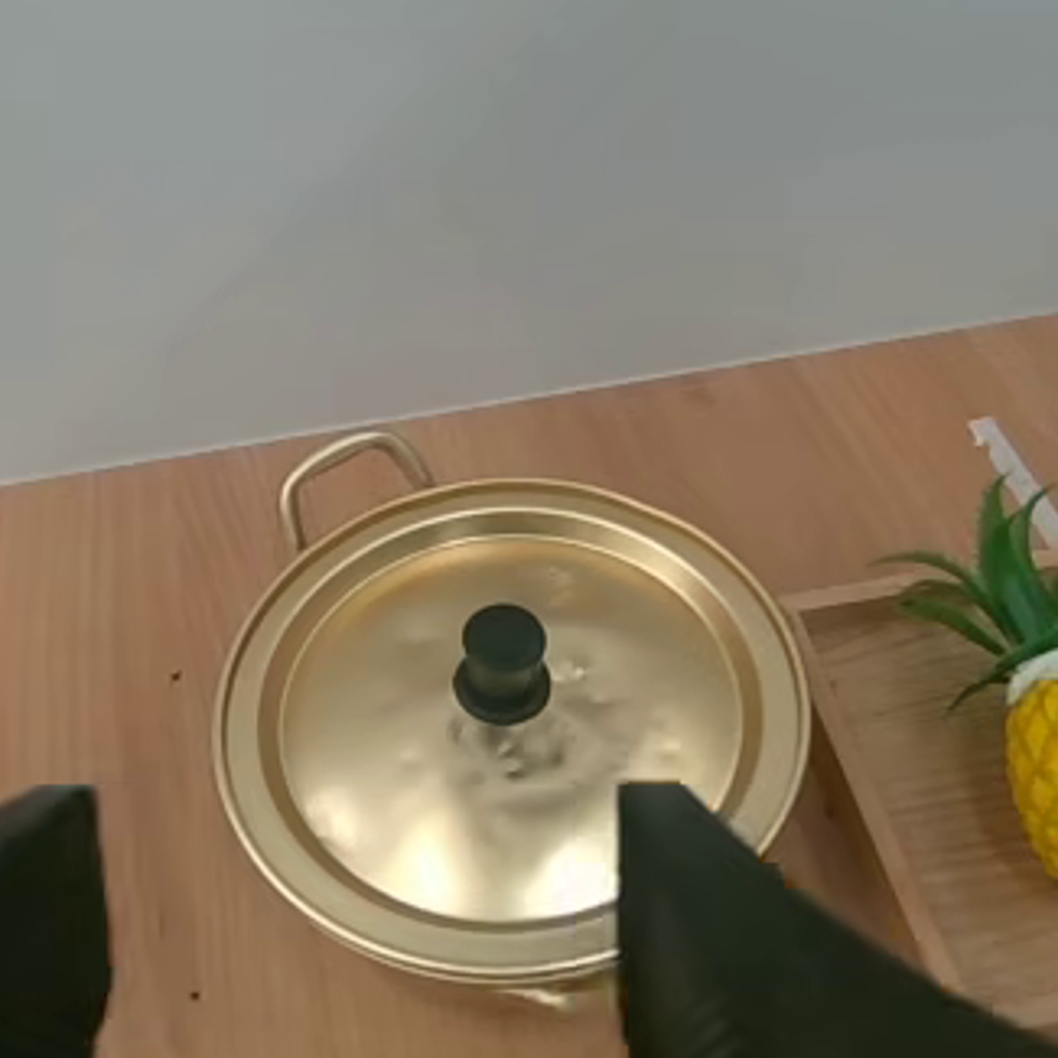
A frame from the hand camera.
Q: The small black knob at pixel (506, 685) width?
A: approx. 22 mm
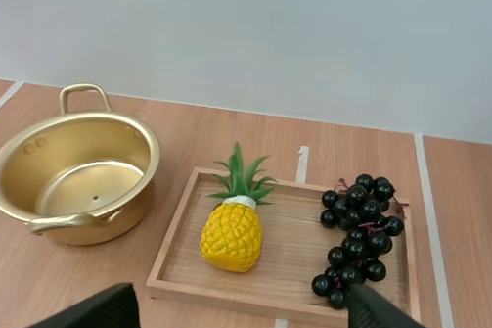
Q: The pot at pixel (73, 176) width?
A: approx. 160 mm
